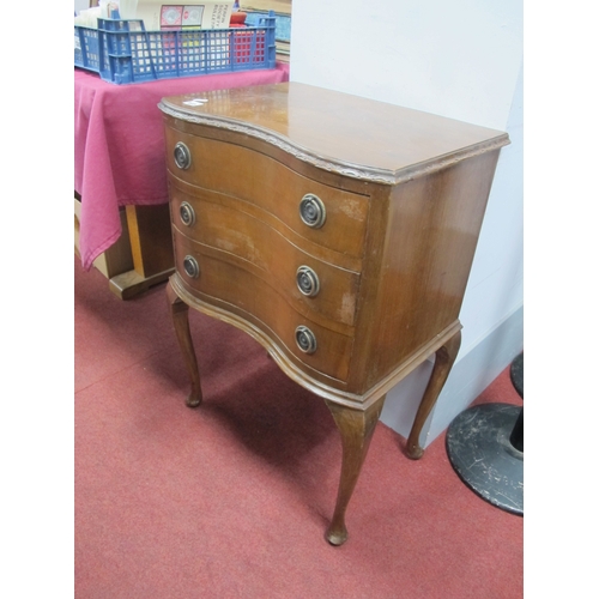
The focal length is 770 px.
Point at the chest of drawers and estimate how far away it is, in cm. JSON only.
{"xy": [328, 241], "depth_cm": 125.8}
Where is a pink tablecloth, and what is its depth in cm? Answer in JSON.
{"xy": [129, 145], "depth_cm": 188.0}
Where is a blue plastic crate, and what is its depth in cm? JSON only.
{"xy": [170, 50], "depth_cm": 194.8}
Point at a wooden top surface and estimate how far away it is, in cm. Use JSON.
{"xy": [339, 129], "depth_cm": 132.5}
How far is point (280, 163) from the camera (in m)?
1.30
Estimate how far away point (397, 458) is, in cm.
178.4
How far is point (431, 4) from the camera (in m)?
1.41
